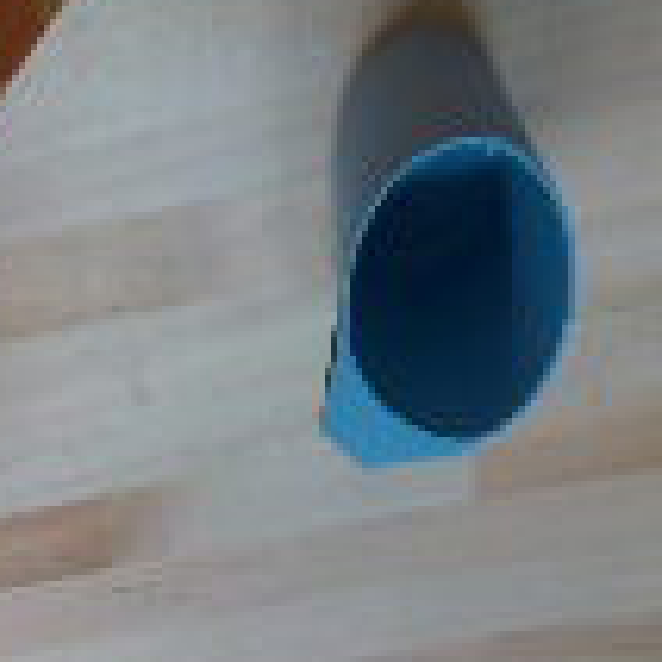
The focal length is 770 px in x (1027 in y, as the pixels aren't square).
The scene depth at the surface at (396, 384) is twenty-six centimetres.
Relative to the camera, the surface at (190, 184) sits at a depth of thirty-two centimetres.
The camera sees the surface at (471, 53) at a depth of twenty-nine centimetres.
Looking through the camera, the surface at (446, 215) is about thirty-three centimetres away.
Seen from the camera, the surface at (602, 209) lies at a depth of thirty-three centimetres.
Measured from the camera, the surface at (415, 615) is thirty-nine centimetres away.
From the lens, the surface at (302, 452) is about thirty-six centimetres away.
